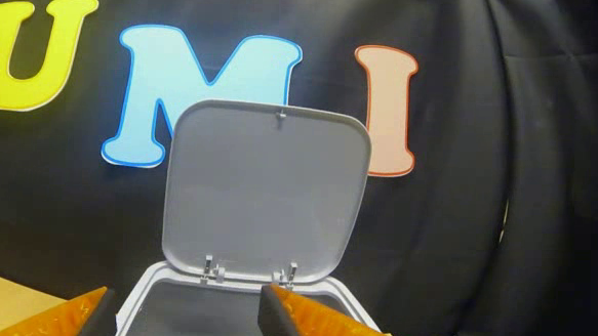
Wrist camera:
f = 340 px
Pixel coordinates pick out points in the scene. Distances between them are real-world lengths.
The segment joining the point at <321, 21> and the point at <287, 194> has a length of 0.488 meters.
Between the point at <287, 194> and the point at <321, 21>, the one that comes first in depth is the point at <287, 194>.
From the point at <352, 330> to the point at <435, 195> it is 0.666 meters.
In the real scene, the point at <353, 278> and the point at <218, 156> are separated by 0.511 meters, point to point.
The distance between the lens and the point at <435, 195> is 0.709 meters.
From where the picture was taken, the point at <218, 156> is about 0.279 meters away.
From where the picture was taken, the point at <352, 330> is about 0.113 meters away.
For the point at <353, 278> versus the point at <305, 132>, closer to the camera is the point at <305, 132>.
